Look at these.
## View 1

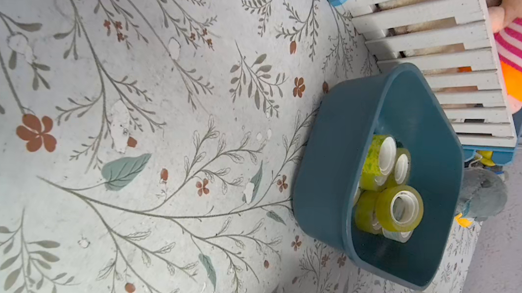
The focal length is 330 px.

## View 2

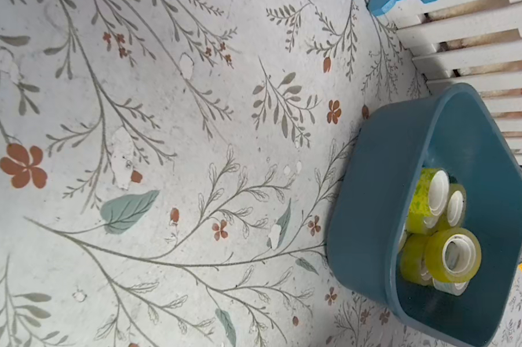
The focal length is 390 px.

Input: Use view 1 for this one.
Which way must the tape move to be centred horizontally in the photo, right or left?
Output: Left.
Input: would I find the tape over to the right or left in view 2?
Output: Right.
